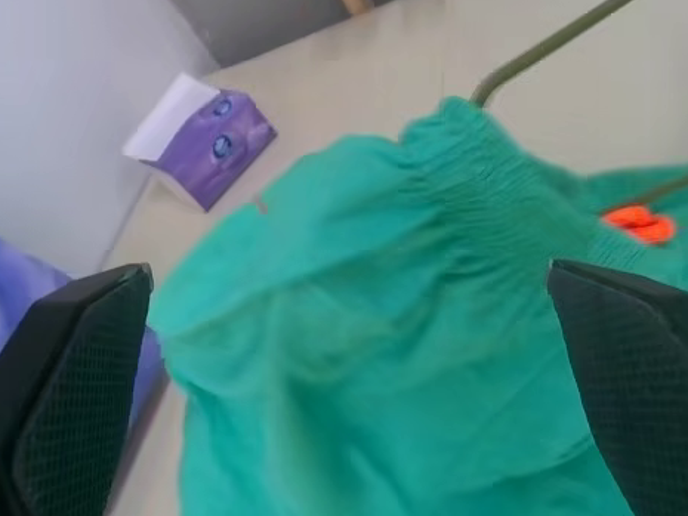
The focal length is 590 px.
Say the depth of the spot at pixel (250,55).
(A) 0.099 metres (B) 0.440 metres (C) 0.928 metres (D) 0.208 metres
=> (C)
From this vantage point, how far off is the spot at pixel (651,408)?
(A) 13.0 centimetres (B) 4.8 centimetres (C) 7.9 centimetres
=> (C)
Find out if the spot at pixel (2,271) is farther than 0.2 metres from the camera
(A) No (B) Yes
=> (B)
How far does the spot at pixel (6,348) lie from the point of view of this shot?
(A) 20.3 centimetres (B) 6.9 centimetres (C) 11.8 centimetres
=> (B)
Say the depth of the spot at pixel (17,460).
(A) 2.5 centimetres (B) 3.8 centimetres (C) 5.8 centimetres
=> (C)
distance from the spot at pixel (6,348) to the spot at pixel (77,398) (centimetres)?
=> 1.1 centimetres
